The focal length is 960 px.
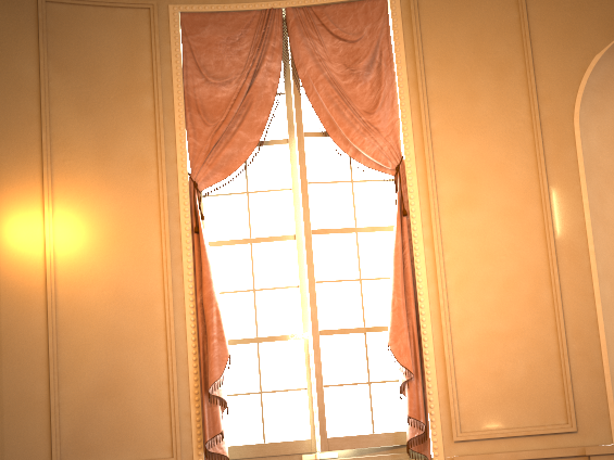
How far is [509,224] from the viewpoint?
5511 millimetres

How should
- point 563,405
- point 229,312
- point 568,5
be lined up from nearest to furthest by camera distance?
point 563,405
point 568,5
point 229,312

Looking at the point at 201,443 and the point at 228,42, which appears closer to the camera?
the point at 201,443

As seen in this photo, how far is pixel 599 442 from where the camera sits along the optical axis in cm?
508

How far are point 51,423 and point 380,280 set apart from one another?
6.81 ft

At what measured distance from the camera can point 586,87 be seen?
5431 mm

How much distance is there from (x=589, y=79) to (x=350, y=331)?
2019mm

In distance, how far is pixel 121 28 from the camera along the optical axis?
5.99 m

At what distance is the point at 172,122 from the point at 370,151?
121 cm

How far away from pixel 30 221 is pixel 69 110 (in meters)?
0.72

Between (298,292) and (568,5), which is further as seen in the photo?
(298,292)

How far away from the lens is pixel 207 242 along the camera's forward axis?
18.8 feet

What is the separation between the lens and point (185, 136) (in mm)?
5908

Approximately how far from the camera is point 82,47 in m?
5.90

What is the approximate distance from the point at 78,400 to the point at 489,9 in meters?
3.30

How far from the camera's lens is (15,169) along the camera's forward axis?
5589 mm

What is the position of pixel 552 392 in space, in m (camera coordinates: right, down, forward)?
(1.36, 0.90, 5.24)

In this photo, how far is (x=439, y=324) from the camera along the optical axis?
555 cm

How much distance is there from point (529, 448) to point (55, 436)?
2611mm

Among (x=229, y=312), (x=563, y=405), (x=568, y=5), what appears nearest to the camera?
(x=563, y=405)

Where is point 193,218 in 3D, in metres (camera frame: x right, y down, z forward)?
(-0.67, -0.07, 5.79)

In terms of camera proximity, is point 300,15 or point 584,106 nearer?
point 584,106

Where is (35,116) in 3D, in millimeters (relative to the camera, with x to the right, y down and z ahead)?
(-1564, -652, 5707)
